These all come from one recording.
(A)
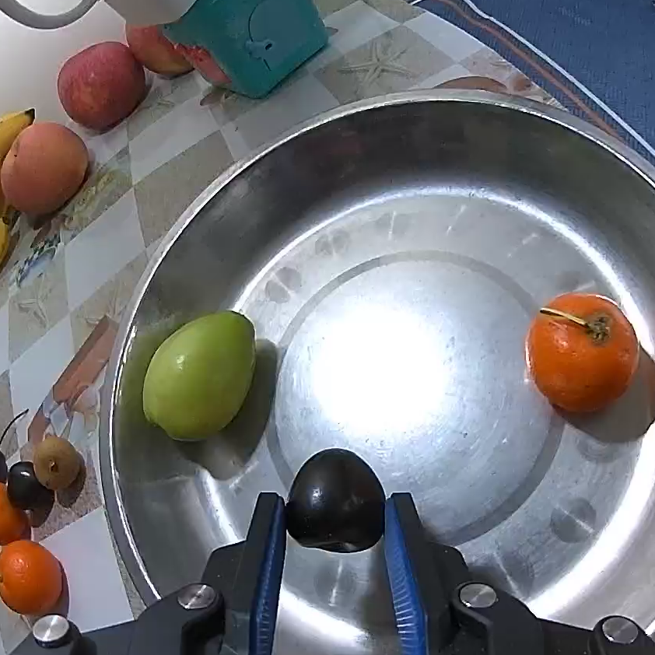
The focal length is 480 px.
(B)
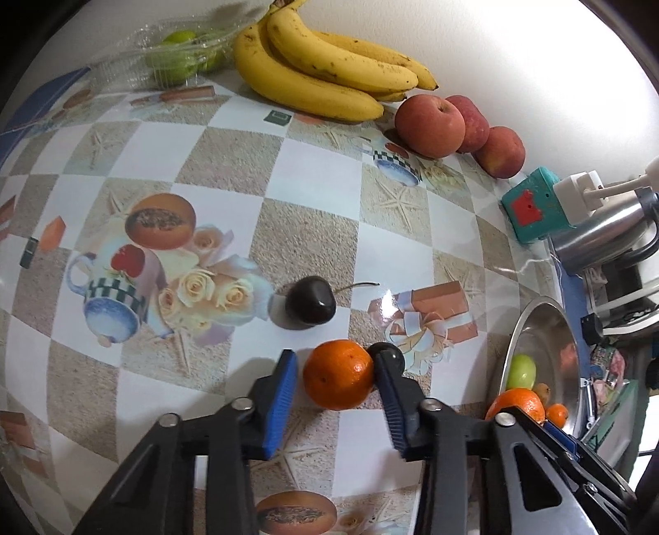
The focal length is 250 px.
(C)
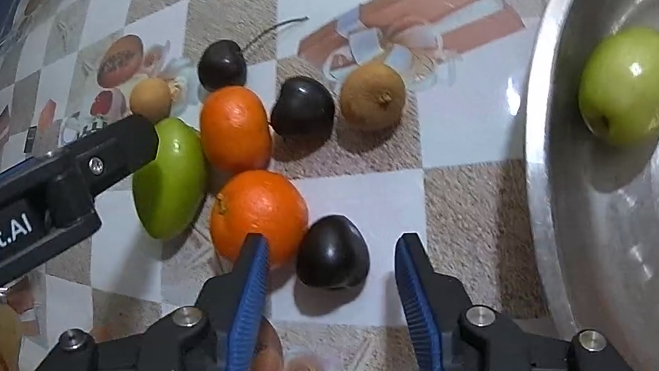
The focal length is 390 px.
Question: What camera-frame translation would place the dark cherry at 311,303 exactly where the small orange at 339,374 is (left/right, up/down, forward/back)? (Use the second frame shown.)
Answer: right by 14 millimeters / down by 32 millimeters / back by 19 millimeters

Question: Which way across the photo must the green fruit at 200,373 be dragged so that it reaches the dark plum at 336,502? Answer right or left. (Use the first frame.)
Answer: right

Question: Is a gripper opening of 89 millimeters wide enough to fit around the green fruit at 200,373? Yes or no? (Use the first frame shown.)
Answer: yes

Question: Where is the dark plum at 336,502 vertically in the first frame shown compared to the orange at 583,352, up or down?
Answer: down

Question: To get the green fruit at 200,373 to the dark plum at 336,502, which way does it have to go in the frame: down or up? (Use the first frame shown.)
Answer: down

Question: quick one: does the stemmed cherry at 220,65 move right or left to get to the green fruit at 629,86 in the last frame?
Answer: right

